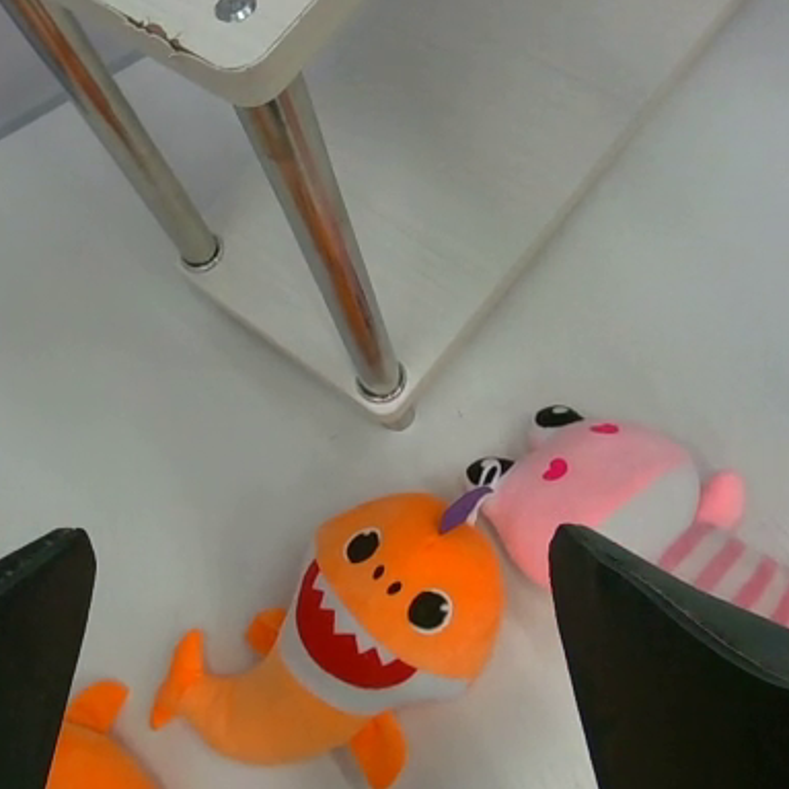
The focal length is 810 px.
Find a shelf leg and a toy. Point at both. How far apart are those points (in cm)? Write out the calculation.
Shelf leg: pixel (48, 27), depth ≈ 34.5 cm
Toy: pixel (391, 623), depth ≈ 41.4 cm
Difference in the image plane ≈ 31.4 cm
Depth difference = 41.4 - 34.5 = 6.9 cm
Total distance = sqrt(difference in the image plane^2 + depth difference^2) = sqrt(31.4^2 + 6.9^2) = 32.1 cm
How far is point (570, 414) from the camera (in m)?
0.484
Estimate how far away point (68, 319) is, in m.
0.630
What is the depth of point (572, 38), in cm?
53.1
